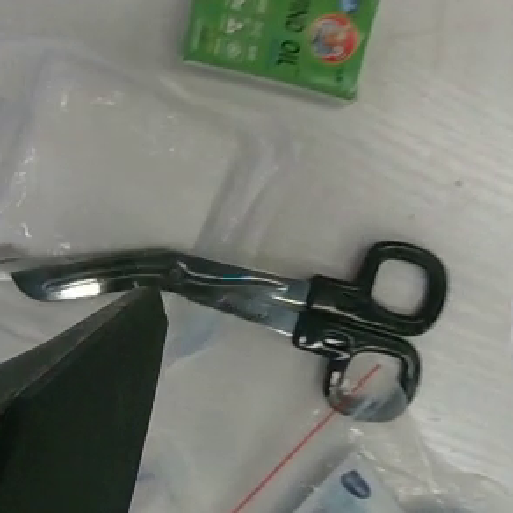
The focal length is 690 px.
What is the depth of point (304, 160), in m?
0.234
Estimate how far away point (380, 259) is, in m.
0.234
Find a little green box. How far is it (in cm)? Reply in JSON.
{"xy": [280, 48], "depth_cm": 21.3}
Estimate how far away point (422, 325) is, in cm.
23.5
